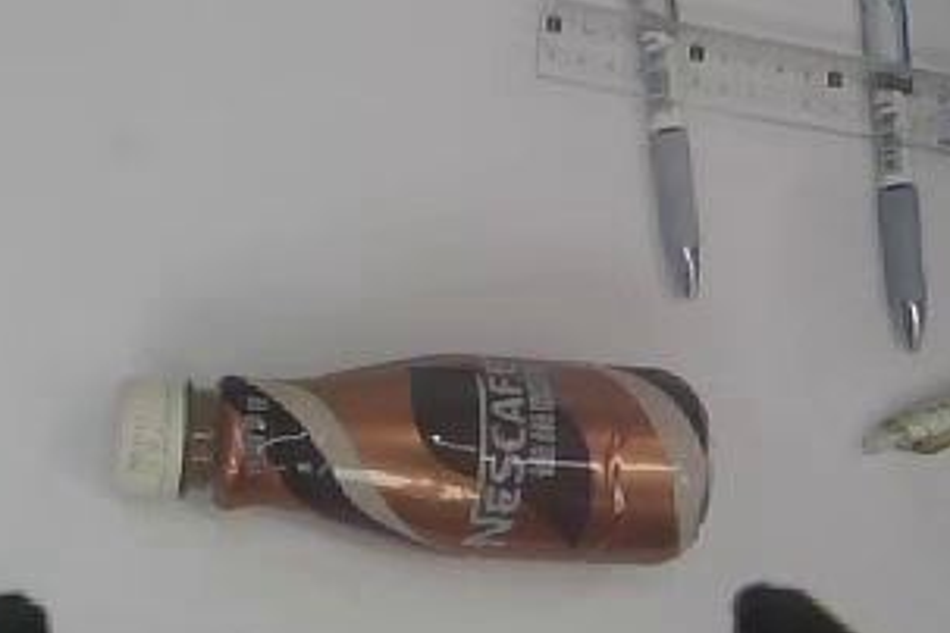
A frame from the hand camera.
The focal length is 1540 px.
**gripper aperture needed for the coffee bottle at pixel column 459, row 459 (cm)? Round it. Spell it out.**
Five centimetres.

**What distance separates the coffee bottle at pixel column 459, row 459 from the camera (cm)? Round it. Spell it out.**
Forty-one centimetres.

**How much does the coffee bottle at pixel column 459, row 459 measure along its longest side (cm)? Round it. Spell it out.**
Sixteen centimetres.

